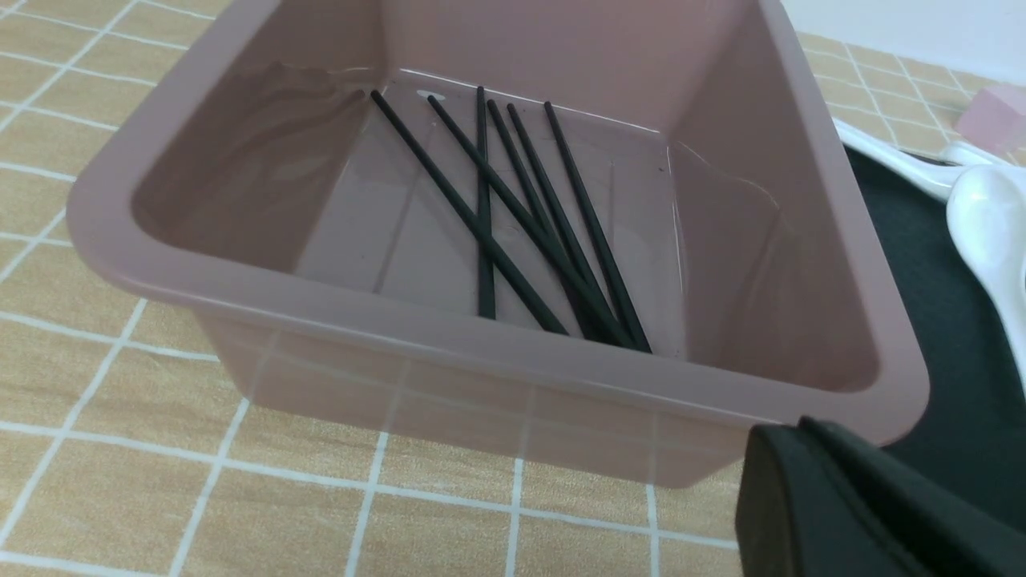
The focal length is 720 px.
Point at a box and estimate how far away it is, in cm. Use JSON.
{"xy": [810, 201], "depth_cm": 26.1}
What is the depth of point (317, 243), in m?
0.304
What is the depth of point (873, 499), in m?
0.094
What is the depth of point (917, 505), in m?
0.092
